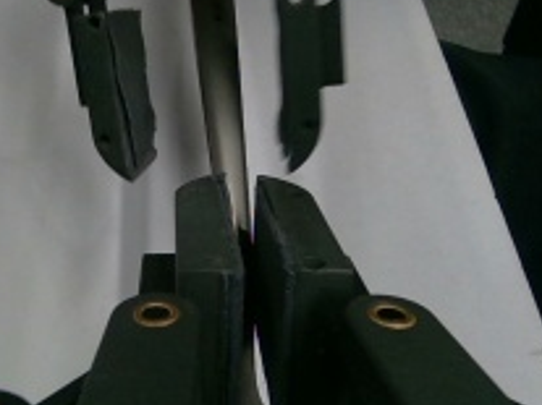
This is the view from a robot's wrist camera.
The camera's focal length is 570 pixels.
**Question:** depth of the surface at <192, 325>
a. 3 cm b. 7 cm
**Answer:** b. 7 cm

**Question:** Work out how far the slim metal utensil handle at <218, 71> is from the camera's viewpoint.
a. 12 cm b. 6 cm
**Answer:** a. 12 cm

**Question:** When you look at this picture and think about how far things are from the camera, which would you say is nearer, the surface at <498, 19> or the surface at <425, 32>?
a. the surface at <425, 32> b. the surface at <498, 19>
**Answer:** a. the surface at <425, 32>

**Question:** Looking at this photo, would you say the surface at <464, 199> is nearer to the camera than the surface at <289, 32>?
a. Yes b. No
**Answer:** b. No

**Question:** How far away does the surface at <462, 71> sit from the point where this was shot?
a. 65 cm b. 32 cm
**Answer:** b. 32 cm

**Question:** i need the depth for the surface at <268, 346>
a. 14 cm b. 9 cm
**Answer:** b. 9 cm

